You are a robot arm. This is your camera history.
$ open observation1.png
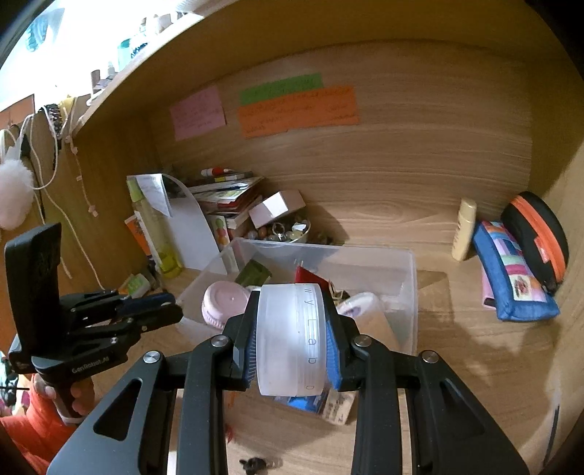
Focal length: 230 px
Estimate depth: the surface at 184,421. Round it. 0.04 m.
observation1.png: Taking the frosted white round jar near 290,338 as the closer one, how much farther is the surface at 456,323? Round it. 0.13 m.
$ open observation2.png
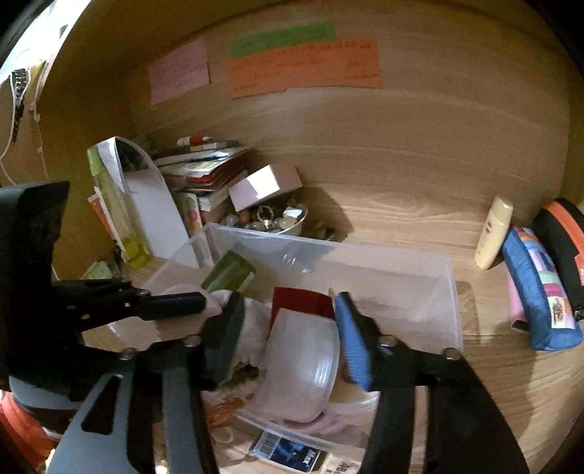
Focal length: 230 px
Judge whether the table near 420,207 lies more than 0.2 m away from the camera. Yep.
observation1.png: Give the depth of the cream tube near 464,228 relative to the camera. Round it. 0.27 m.
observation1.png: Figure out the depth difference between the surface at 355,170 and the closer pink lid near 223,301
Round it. 0.10 m.
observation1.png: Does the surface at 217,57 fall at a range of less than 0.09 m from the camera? Nope.
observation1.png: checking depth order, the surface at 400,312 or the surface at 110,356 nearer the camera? The surface at 110,356.
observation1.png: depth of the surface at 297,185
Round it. 0.40 m.
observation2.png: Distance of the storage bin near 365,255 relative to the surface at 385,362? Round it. 0.14 m.
